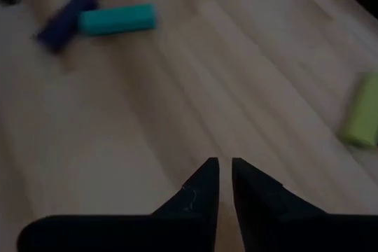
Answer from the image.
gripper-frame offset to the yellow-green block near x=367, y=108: right by 0.13 m, up by 0.00 m, forward by 0.09 m
